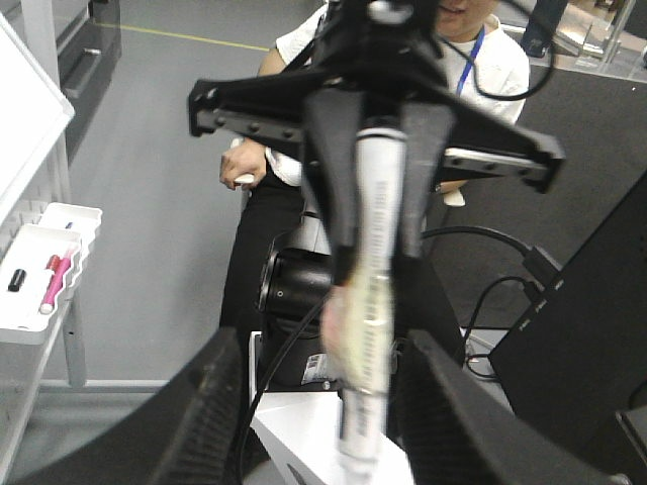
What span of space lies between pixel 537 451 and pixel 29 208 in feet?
2.808

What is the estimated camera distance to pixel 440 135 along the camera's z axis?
0.193 m

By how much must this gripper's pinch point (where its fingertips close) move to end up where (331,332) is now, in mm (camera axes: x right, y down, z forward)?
(3, 4, 51)

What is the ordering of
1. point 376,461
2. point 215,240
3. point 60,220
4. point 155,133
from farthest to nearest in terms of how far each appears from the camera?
1. point 155,133
2. point 215,240
3. point 60,220
4. point 376,461

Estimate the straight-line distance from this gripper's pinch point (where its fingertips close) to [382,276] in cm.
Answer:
5.2

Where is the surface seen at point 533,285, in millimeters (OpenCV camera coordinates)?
(140, 42, 337)

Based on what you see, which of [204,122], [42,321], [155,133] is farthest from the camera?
[155,133]

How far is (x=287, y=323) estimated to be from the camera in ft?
1.724

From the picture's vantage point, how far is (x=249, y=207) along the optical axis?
1.147 metres

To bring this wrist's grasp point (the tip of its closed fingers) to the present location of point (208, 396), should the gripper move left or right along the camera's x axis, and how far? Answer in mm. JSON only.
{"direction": "left", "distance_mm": 18}

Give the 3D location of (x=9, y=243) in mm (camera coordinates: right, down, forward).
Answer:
(-444, 29, 710)

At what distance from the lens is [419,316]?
3.263ft

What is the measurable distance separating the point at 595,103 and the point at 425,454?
4.594ft

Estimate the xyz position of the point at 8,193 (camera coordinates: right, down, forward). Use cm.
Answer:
(-37.1, -3.4, 59.1)

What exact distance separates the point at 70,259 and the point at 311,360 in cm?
40.5

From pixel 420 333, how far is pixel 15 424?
35.47 inches

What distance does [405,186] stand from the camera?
0.179 m

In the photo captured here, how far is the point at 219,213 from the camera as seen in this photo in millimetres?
2013

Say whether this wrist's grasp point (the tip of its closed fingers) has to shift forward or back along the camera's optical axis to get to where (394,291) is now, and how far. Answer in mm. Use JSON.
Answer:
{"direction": "forward", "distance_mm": 51}

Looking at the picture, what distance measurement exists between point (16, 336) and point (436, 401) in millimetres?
669

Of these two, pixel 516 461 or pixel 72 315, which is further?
pixel 72 315

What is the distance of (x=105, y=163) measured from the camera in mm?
2129

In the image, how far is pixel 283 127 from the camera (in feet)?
0.708

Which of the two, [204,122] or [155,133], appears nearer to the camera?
[204,122]

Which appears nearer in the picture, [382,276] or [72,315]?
[382,276]

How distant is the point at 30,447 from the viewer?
1169 mm

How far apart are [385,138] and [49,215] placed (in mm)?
810
